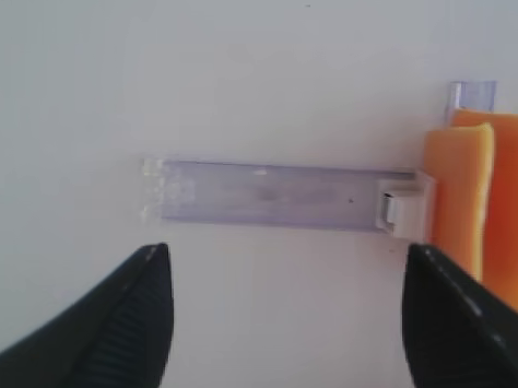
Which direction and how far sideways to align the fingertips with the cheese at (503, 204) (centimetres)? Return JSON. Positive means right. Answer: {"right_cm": 9.0}
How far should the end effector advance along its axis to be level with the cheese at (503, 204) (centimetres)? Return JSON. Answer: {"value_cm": 9.5}
